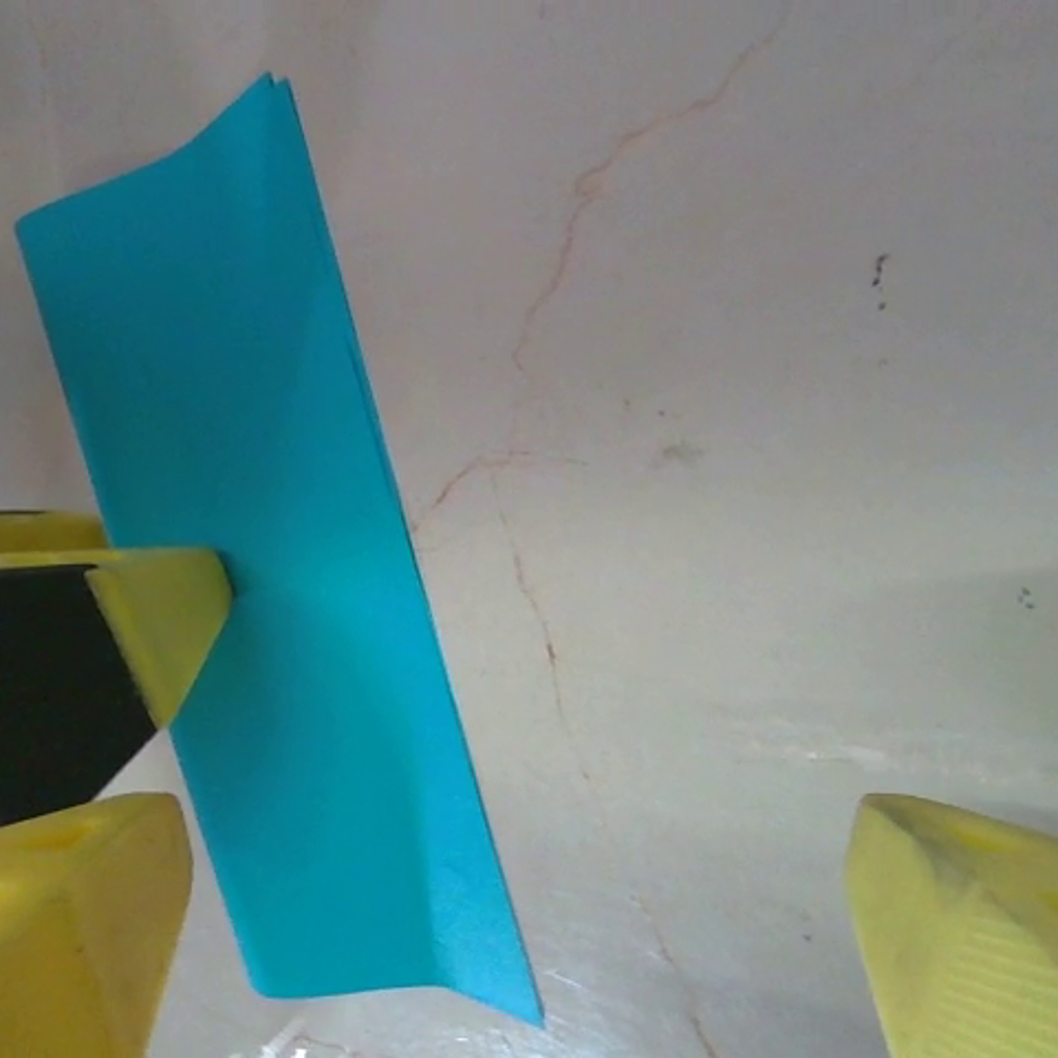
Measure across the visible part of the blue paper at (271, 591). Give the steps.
Real size ≈ 20.6 cm
Edges: (155, 164), (378, 985)
Apparent size = √((378 − 155)² + (985 − 164)²) = 851 px
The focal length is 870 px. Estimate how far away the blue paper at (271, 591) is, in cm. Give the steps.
Depth = focal length × real size ÷ apparent size = 870 × 20.6 ÷ 851 = 21.1 cm
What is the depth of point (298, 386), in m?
0.176
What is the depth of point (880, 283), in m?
0.100
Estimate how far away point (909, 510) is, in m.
0.105
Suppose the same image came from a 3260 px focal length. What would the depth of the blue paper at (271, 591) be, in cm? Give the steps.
Depth = focal length × real size ÷ apparent size = 3260 × 20.6 ÷ 851 = 78.9 cm
